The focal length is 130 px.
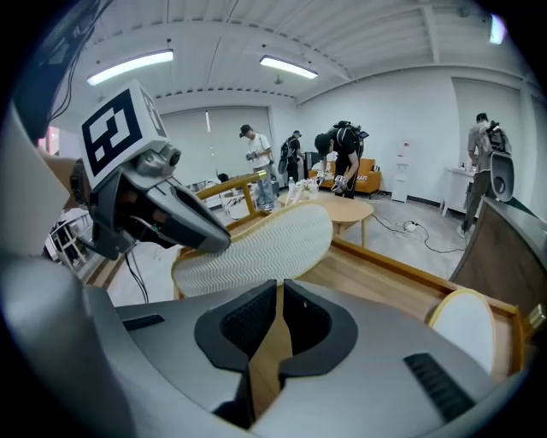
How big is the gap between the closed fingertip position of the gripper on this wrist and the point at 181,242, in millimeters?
93

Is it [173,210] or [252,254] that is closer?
[173,210]

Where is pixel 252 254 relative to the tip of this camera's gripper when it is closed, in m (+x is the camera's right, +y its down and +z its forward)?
(-0.027, -0.008, 0.052)

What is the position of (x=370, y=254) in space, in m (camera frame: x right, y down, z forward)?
(0.150, 0.059, 0.184)

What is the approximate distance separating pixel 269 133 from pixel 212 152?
174.3 centimetres

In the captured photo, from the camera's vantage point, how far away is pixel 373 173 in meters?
2.239

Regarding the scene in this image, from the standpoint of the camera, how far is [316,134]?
3.345 meters

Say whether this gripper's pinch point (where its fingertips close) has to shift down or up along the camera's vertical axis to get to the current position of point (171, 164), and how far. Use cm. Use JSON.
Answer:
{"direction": "up", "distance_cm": 11.5}

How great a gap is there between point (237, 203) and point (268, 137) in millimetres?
2361

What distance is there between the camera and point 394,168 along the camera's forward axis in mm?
2065

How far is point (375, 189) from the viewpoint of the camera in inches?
93.70

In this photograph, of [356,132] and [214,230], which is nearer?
[214,230]

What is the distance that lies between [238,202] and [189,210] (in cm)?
256.2

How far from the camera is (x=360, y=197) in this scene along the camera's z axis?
2.428m

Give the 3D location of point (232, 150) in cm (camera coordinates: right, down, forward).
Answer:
(-126.5, -180.9, 311.3)

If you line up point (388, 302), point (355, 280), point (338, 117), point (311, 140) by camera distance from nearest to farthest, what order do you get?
1. point (388, 302)
2. point (355, 280)
3. point (338, 117)
4. point (311, 140)

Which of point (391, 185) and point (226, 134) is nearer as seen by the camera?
point (391, 185)

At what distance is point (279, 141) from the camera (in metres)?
3.465

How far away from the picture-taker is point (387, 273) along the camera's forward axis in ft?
0.503

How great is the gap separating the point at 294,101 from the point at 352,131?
3.414 metres

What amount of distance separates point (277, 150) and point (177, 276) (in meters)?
3.987

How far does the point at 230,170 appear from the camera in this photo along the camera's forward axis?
3254mm

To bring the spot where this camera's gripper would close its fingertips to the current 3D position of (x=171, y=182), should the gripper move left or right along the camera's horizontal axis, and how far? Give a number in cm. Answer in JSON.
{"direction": "left", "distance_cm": 11.8}

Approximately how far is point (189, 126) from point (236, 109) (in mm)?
1313

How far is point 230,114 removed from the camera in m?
2.765

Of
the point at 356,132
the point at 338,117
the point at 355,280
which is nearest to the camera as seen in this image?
the point at 355,280

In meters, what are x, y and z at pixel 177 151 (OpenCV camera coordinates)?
(-0.117, -0.077, 0.116)
